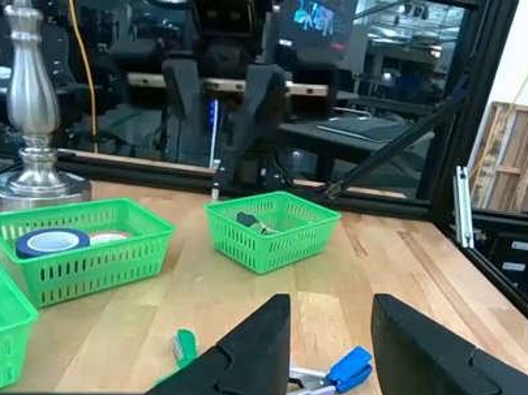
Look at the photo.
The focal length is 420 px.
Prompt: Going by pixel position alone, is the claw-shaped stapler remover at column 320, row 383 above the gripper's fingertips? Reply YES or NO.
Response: NO.

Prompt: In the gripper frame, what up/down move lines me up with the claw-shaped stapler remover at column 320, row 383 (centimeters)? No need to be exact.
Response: It's 17 centimeters down in the gripper's frame.

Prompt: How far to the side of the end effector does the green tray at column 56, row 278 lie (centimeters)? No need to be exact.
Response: From here, 22 centimeters left.

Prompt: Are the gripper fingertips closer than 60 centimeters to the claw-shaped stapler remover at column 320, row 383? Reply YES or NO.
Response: YES

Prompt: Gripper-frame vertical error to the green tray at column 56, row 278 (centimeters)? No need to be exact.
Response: For the arm to point straight at the green tray at column 56, row 278, its up/down shift in the gripper frame is 11 centimeters down.

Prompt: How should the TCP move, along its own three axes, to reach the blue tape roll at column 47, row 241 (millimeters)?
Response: Move the gripper 246 millimeters left, 86 millimeters down and 283 millimeters forward.

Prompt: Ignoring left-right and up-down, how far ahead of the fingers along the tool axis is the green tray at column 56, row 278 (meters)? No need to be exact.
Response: 0.24 meters forward.

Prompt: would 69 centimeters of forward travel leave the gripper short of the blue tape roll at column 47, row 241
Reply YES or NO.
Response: NO

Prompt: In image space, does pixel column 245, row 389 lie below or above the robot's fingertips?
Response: Pixel column 245, row 389 appears below the robot's fingertips in the image.

